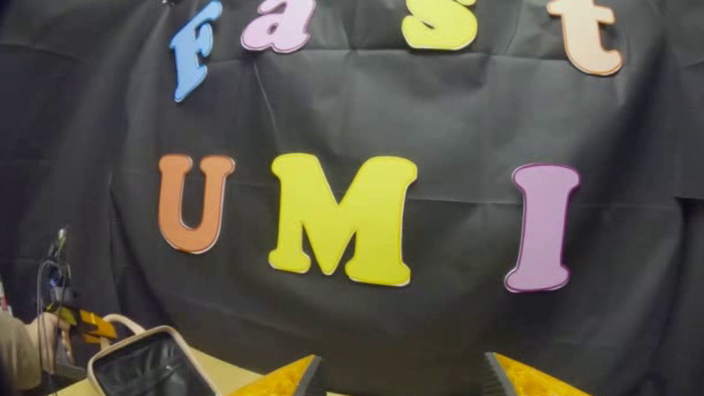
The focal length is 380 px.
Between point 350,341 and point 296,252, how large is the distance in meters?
0.274

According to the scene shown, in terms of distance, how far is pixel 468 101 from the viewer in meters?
0.820

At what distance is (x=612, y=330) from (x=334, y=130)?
87.0 cm

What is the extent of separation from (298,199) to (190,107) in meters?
0.438

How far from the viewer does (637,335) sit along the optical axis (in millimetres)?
682

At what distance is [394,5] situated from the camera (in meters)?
0.857

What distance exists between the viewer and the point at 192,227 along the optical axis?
0.909m

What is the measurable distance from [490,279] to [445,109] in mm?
445

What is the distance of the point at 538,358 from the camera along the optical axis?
742 mm

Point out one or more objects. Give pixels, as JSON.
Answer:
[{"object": "suitcase", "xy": [144, 377]}]

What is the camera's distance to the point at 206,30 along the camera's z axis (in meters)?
0.960

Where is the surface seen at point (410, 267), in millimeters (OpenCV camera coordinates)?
(130, 174, 821)

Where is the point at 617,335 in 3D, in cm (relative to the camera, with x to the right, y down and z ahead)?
(63.7, 37.2, 69.7)

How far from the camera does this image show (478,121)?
2.654 feet

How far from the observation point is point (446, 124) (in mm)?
825
